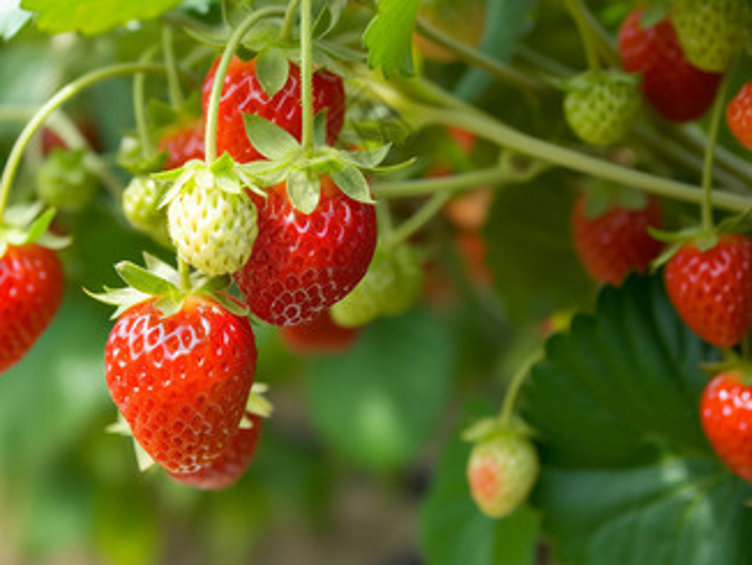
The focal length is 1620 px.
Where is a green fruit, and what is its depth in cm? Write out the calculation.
Position in the image: (213, 227)
Opposite edges: (181, 192), (243, 264)
Span in the image = √((243 − 181)² + (264 − 192)²) = 95 px
True span ≈ 2.0 cm
Distance = focal length × true span / span in the image = 1620 × 2.0 / 95 = 34.1 cm
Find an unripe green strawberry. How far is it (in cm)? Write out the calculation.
Position in the image: (381, 289)
Opposite edges: (337, 324), (416, 257)
Span in the image = √((416 − 337)² + (324 − 257)²) = 104 px
True span ≈ 2.9 cm
Distance = focal length × true span / span in the image = 1620 × 2.9 / 104 = 45.2 cm
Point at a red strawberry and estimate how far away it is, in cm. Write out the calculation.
Position in the image: (181, 379)
Opposite edges: (185, 298), (188, 473)
Span in the image = √((188 − 185)² + (473 − 298)²) = 175 px
True span ≈ 3.9 cm
Distance = focal length × true span / span in the image = 1620 × 3.9 / 175 = 36.1 cm
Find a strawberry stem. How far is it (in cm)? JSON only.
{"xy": [310, 44], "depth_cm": 34.5}
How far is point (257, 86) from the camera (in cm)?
36.6
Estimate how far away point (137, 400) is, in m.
0.368
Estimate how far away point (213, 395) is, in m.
0.362
